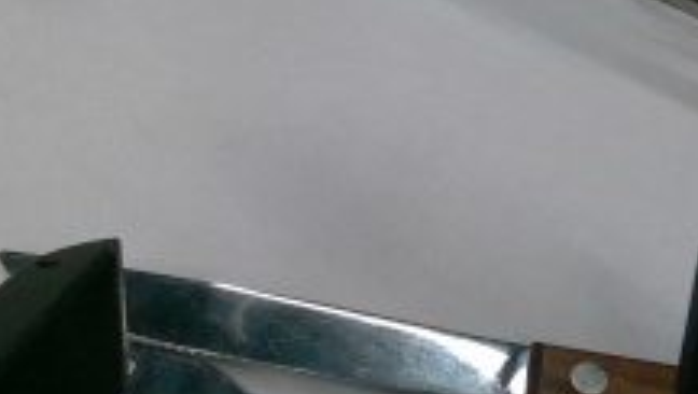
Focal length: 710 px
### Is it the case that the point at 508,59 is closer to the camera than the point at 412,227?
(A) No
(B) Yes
A

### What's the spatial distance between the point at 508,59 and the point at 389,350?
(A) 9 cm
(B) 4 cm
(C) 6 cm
A

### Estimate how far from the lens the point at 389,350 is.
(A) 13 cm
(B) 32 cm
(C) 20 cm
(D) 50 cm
A

